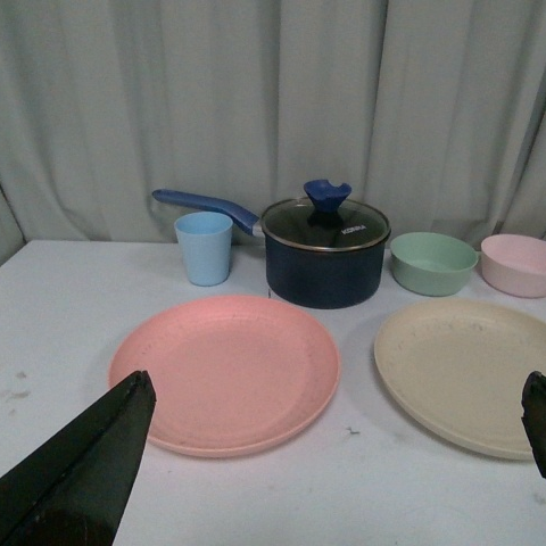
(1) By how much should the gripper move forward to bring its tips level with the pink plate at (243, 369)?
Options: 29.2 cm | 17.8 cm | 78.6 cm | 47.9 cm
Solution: 29.2 cm
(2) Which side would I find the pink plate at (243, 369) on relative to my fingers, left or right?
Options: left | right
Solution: left
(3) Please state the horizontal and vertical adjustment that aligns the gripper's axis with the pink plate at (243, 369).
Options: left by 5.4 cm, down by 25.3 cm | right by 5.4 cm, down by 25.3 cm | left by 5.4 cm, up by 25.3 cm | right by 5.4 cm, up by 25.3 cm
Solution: left by 5.4 cm, down by 25.3 cm
